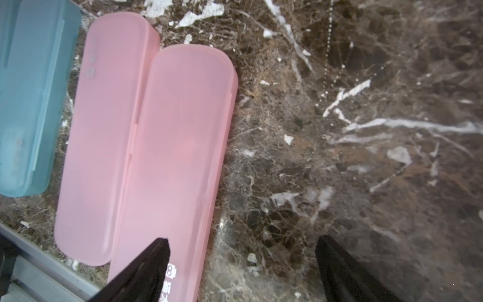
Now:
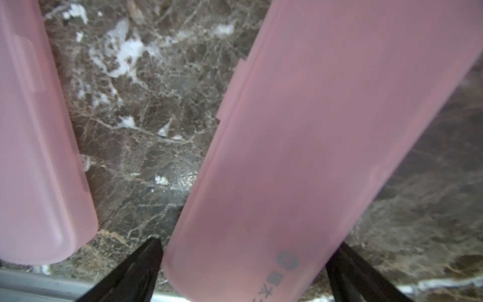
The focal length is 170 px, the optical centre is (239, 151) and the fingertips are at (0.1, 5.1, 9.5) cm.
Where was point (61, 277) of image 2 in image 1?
[82, 276]
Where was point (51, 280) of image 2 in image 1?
[74, 275]
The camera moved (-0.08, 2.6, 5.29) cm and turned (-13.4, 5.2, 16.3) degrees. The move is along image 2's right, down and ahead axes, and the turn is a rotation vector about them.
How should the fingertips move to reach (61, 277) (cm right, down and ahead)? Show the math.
Same point in image 1: (82, 276)
Lens distortion: small, but non-square pixels can throw off triangulation
Depth by eye ≈ 13.4 cm
Right of the camera ≈ -14.2 cm
Down from the camera ≈ 9.4 cm
From the fingertips = (right, down, depth) − fingertips = (-14.2, 9.4, 13.4) − (0.1, 5.1, 9.5) = (-14.3, 4.3, 3.9) cm
Between the fingers? no
